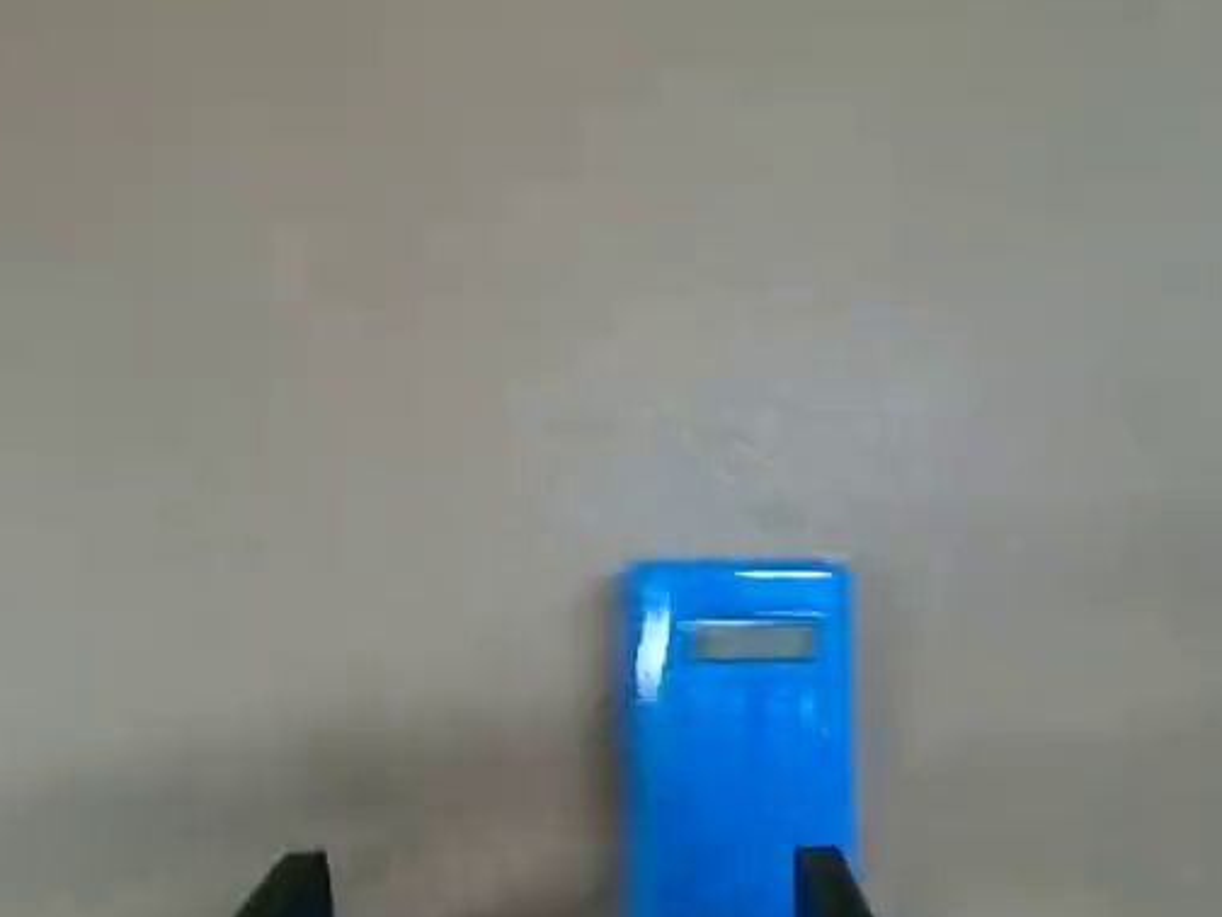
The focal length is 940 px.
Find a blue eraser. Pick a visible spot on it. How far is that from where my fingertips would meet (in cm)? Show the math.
Where the fingertips would meet: pixel (570, 867), depth ≈ 15.6 cm
Blue eraser: pixel (733, 661), depth ≈ 22.7 cm
Ahead = object depth - fingertip depth = 22.7 - 15.6 = 7.1 cm
Right of the fingertips ≈ 3.6 cm
Down from the fingertips ≈ -2.5 cm
Total distance = √(ahead² + right² + down²) = √(7.1² + 3.6² + (-2.5)²) = 8.3 cm
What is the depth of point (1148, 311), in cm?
27.1
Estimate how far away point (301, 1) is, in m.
0.27
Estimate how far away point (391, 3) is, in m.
0.27
